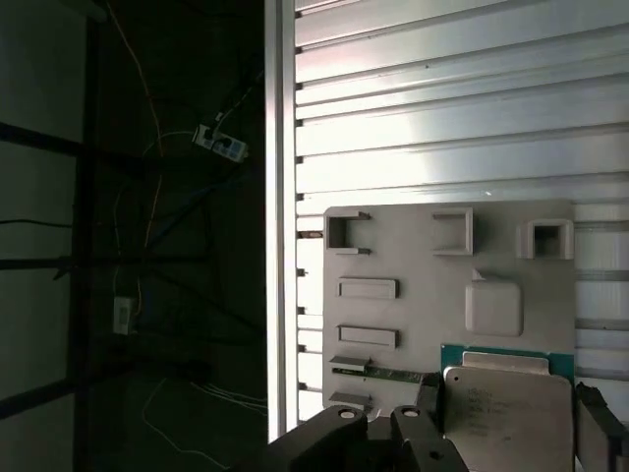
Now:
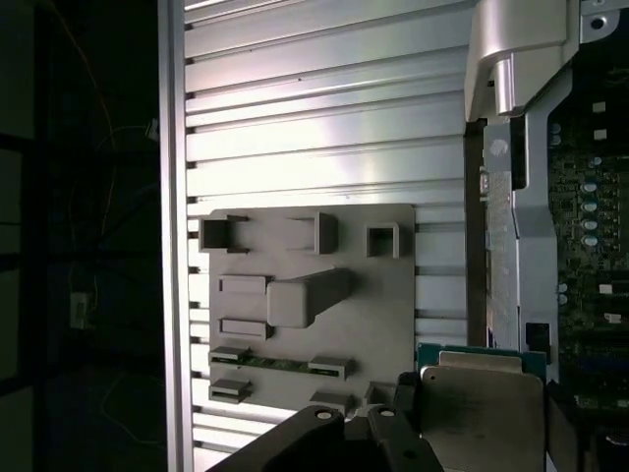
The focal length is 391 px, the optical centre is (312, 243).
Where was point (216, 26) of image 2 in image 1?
[329, 12]
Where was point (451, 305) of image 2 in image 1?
[616, 314]
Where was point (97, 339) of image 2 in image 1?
[139, 345]
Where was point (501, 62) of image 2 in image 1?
out of view
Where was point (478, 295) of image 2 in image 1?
out of view
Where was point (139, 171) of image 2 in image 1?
[184, 178]
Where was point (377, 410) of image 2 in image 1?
on the gripper
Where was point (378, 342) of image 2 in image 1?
hidden
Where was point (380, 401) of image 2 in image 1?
hidden
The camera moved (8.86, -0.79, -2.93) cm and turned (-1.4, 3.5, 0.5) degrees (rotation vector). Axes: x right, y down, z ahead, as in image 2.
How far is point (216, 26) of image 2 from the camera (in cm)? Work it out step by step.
Same point in image 1: (329, 12)
Lens distortion: small
With the camera's turn undone = (329, 12) rotated by (1.4, -3.5, -0.5) degrees = (303, -1)
Parallax in x = 303 - 216 = 87 px
Pixels from centre = 303 - 312 = -9 px
Depth = (focal length * move right - pixels from centre * move ahead) / parallax = (391 * 8.86 - (-9) * (-2.93)) / 87 = (3464.26 - 26.37) / 87 = 3437.89 / 87 = 39.5 cm
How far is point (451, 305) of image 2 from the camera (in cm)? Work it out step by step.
Same point in image 1: (616, 314)
Lens distortion: small
With the camera's turn undone = (616, 314) rotated by (1.4, -3.5, -0.5) degrees = (579, 299)
Parallax in x = 579 - 451 = 128 px
Pixels from centre = 579 - 312 = 267 px
Depth = (focal length * move right - pixels from centre * move ahead) / parallax = (391 * 8.86 - 267 * (-2.93)) / 128 = (3464.26 - (-782.31)) / 128 = 4246.57 / 128 = 33.2 cm
